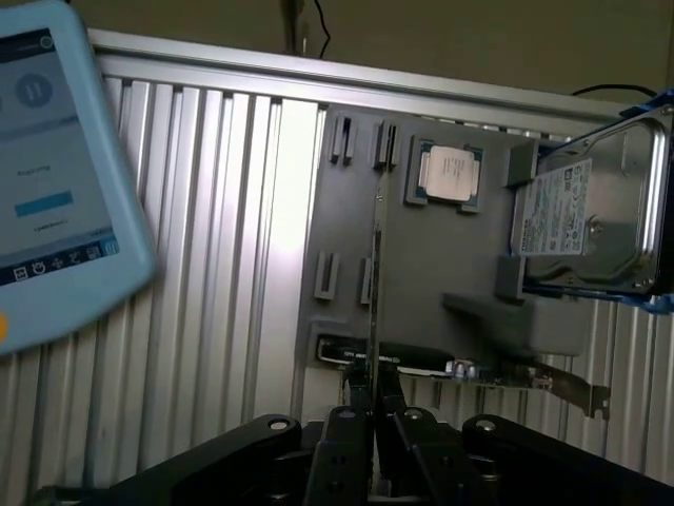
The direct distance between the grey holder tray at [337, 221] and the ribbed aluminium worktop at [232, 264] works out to 9.2 cm.
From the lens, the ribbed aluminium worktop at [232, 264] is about 33.6 cm away.
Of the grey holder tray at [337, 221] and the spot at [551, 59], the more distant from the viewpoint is the spot at [551, 59].
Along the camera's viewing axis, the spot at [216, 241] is 33.5 cm out.
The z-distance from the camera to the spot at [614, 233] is 23.1 cm.
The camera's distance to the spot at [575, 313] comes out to 21.4 cm.
